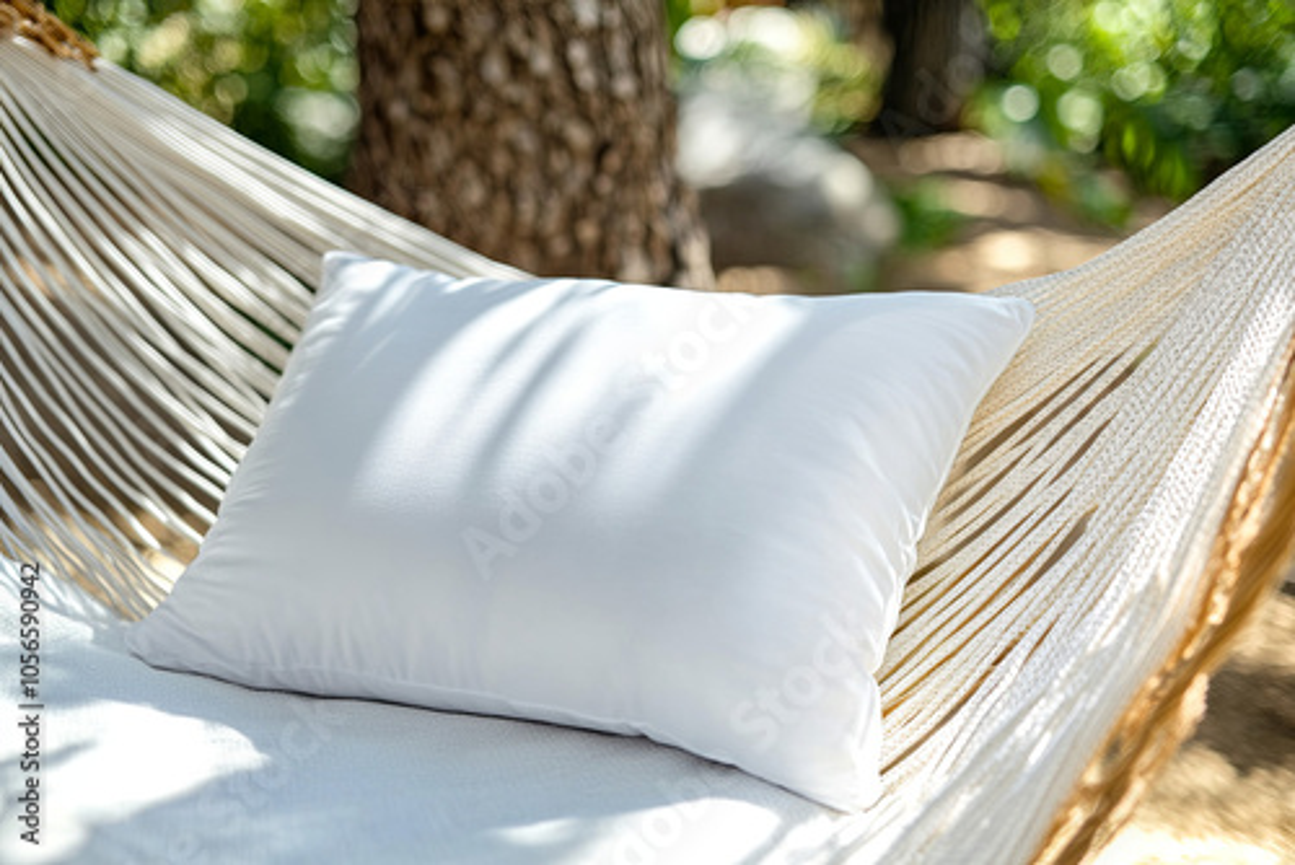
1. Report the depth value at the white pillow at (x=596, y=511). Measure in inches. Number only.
62.5
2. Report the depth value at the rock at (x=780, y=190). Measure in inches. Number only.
159.8
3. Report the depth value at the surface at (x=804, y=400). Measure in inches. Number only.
64.1
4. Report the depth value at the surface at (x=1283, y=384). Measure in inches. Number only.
57.7
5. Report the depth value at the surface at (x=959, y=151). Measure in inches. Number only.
199.8
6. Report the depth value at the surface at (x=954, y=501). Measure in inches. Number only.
69.7
